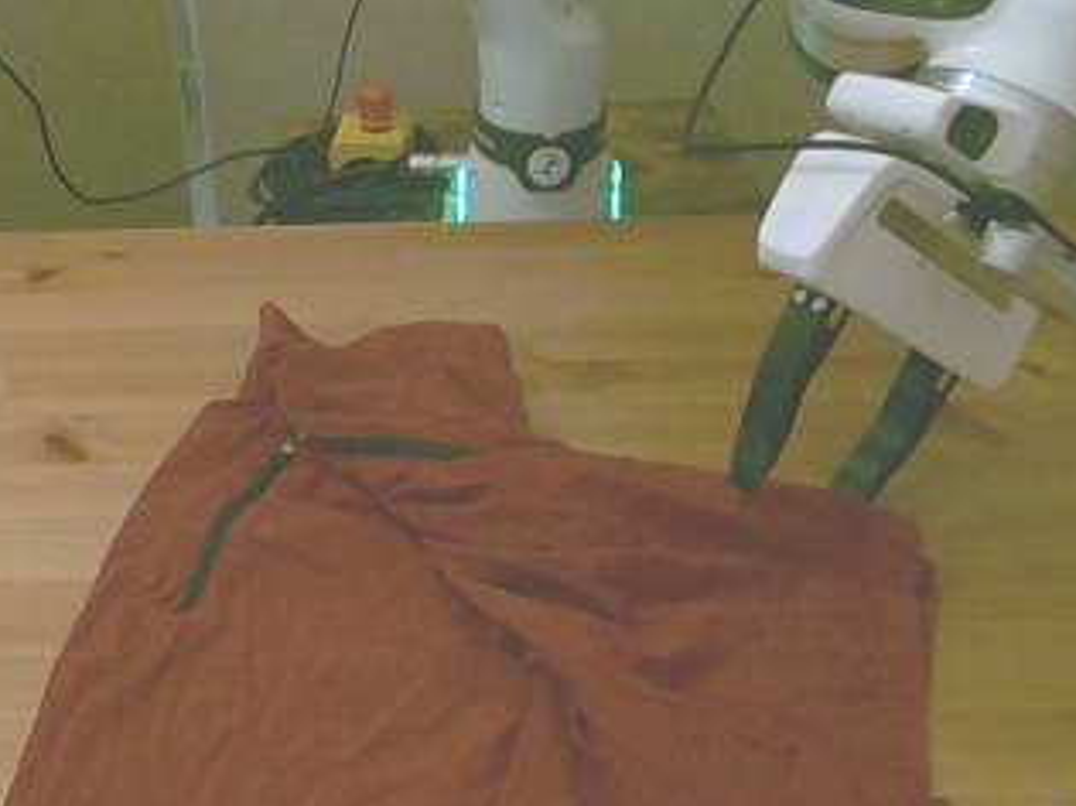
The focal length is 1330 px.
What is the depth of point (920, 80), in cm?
65.5
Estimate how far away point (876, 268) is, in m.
0.622
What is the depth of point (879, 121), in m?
0.607
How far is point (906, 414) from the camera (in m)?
0.689
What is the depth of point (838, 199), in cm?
59.6
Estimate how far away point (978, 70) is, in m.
0.627
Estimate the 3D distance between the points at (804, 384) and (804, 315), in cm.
3.3
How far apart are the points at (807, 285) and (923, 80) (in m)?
0.120
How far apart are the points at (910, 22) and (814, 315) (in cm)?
15.2
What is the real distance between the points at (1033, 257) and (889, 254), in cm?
11.4
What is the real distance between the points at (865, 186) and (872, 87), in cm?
5.6
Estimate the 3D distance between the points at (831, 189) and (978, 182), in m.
0.082
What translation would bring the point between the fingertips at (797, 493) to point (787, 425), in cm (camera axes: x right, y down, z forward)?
-1.8, -3.8, -4.0
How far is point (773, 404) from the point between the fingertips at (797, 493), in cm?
6.5
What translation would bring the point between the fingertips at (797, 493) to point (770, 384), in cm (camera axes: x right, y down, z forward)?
-2.5, -5.7, -3.3
